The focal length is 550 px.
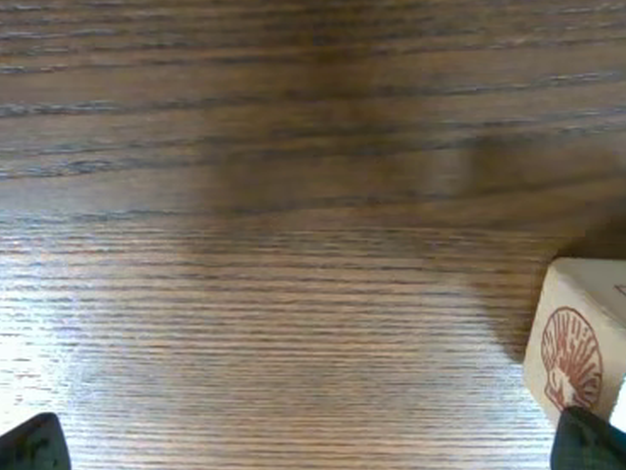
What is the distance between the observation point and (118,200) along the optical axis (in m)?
0.109

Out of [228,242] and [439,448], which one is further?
[439,448]

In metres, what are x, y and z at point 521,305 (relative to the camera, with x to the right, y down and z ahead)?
(0.044, 0.015, 0.117)

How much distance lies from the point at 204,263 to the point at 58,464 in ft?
0.147

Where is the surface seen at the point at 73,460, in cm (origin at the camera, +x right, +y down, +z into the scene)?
(-6.0, 5.6, 13.7)

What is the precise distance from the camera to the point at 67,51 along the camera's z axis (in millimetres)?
98

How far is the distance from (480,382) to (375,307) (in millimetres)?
32

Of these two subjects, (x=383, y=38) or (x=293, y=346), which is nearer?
(x=383, y=38)

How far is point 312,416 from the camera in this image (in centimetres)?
13.0

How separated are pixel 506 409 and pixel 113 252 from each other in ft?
0.312

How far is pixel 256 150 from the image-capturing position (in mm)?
104

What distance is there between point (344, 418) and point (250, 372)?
0.083ft

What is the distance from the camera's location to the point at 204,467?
5.40 inches

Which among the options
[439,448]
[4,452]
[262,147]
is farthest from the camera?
[439,448]

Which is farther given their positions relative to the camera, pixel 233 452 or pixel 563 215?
pixel 233 452

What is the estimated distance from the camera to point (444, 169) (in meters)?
0.105

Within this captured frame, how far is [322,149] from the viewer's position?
0.104 meters

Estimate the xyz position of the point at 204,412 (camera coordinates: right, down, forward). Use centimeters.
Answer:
(-2.6, 4.2, 13.0)

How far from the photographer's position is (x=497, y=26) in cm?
9.5

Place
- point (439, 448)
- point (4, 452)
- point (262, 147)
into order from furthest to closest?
point (439, 448)
point (262, 147)
point (4, 452)

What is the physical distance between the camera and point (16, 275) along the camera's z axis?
0.116 m

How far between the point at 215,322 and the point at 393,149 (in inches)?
2.09
